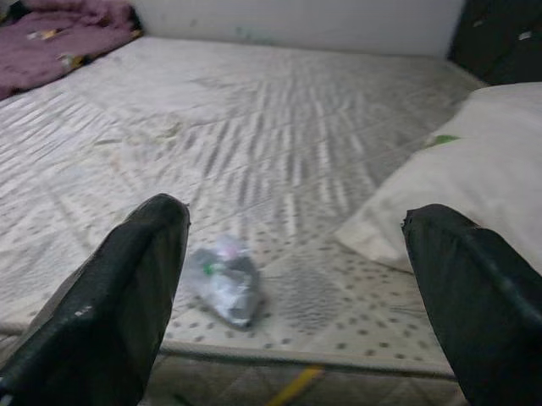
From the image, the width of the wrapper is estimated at 3.2 inches.
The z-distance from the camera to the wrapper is 12.7 inches.
